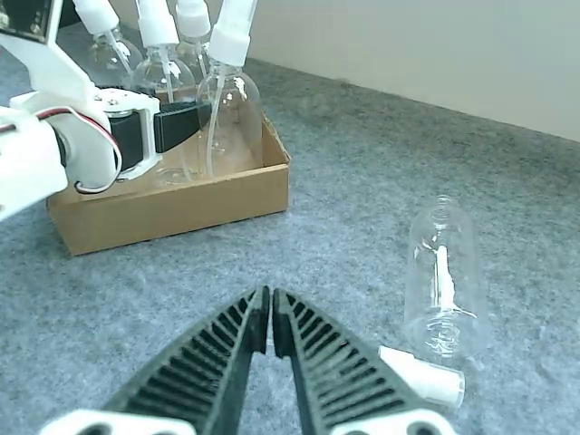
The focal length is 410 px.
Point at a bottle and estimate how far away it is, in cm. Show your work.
Location: (230, 138)
Edges: (198, 89), (256, 87)
Size in the image = sqrt((256 - 198)^2 + (89 - 87)^2) = 58 px
Actual size ≈ 3.7 cm
Depth = focal length * actual size / size in the image = 410 * 3.7 / 58 = 26.2 cm
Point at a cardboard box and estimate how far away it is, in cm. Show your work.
Location: (138, 210)
Edges: (62, 238), (289, 159)
Size in the image = sqrt((289 - 62)^2 + (238 - 159)^2) = 240 px
Actual size ≈ 15.2 cm
Depth = focal length * actual size / size in the image = 410 * 15.2 / 240 = 26.0 cm
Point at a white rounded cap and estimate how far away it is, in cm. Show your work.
Location: (194, 24)
Edges: (177, 19), (208, 19)
Size in the image = 208 - 177 = 31 px
Actual size ≈ 2.2 cm
Depth = focal length * actual size / size in the image = 410 * 2.2 / 31 = 29.1 cm
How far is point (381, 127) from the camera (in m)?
0.40
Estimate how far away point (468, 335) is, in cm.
22.7
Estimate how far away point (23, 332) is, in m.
0.23
